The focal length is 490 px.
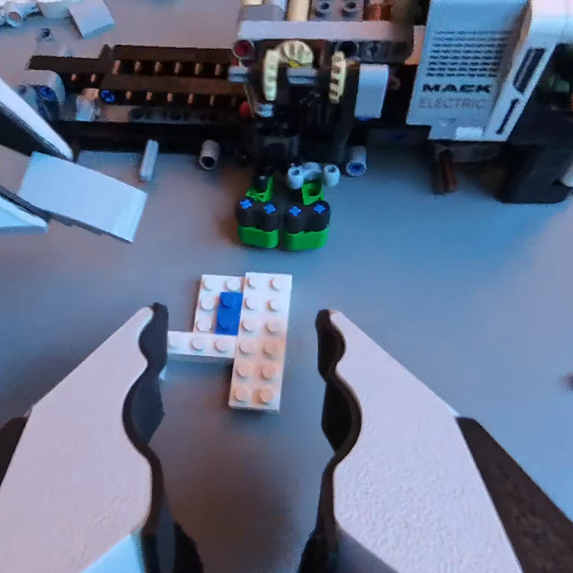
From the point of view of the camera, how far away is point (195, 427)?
0.496 ft

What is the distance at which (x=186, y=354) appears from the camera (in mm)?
158

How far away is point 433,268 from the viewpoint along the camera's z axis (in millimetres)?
180

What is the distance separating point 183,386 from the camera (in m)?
0.16

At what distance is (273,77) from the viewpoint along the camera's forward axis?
0.15 metres

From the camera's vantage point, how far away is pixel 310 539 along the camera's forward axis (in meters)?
0.13

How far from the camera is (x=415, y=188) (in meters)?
0.20

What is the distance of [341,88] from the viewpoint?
0.508 ft
